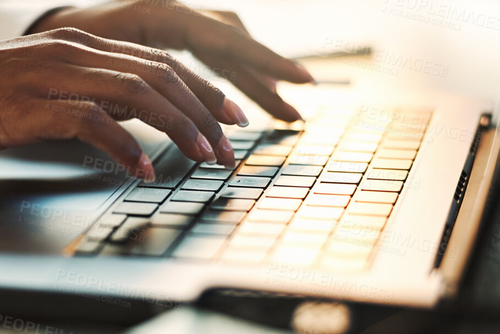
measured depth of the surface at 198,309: 35.3 cm
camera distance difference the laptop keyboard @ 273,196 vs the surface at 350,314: 10.5 cm
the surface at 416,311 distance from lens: 33.2 cm
